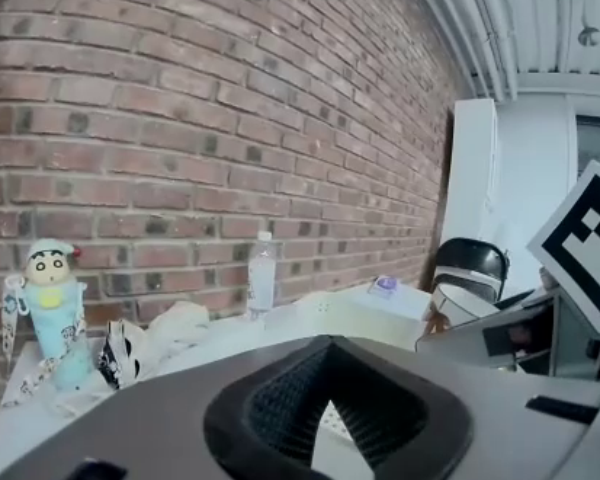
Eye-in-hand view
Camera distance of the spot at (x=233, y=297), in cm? 53.7 cm
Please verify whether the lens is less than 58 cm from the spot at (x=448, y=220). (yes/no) No
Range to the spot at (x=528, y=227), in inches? 60.4 in
